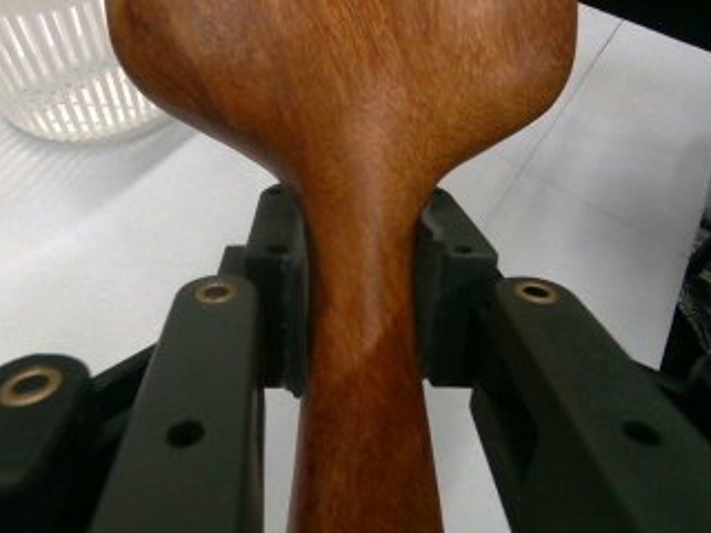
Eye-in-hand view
Operator: Depth of the hairbrush at (x=352, y=145) from the viewer?
a. 0.089 metres b. 0.046 metres c. 0.176 metres
Robot: a
Operator: Is the spot at pixel (x=487, y=354) nearer the camera than the spot at pixel (x=607, y=149), or is it the reverse?
a. the spot at pixel (x=487, y=354) b. the spot at pixel (x=607, y=149)
Robot: a
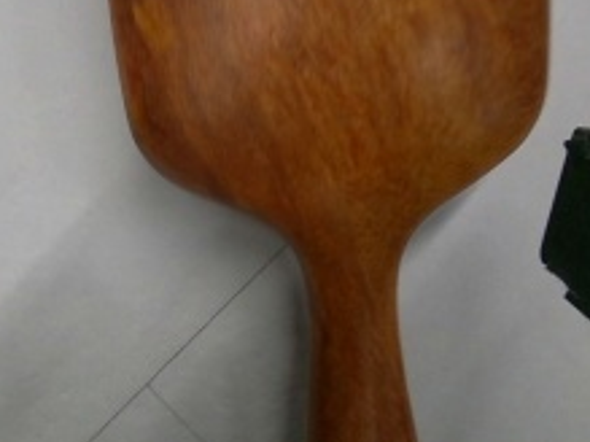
Operator: Depth of the mallet at (x=327, y=82) from the viewer?
a. 0.104 metres b. 0.059 metres
Robot: a
Operator: Is the spot at pixel (x=343, y=303) nearer the camera than the spot at pixel (x=171, y=440), or is it the reverse?
a. the spot at pixel (x=171, y=440) b. the spot at pixel (x=343, y=303)
Robot: b
